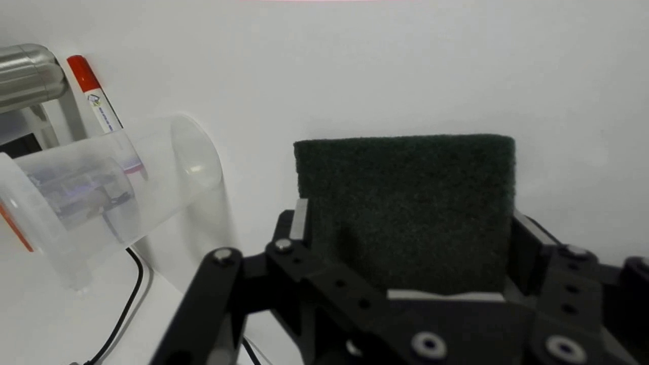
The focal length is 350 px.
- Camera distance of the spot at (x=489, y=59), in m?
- about 0.13m
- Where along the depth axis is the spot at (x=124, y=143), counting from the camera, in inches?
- about 10in
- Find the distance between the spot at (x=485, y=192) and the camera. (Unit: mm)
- about 145mm
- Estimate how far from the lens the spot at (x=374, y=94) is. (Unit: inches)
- about 7in
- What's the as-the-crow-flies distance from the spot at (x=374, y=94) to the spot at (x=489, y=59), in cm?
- about 5cm
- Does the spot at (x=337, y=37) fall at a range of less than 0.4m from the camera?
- yes
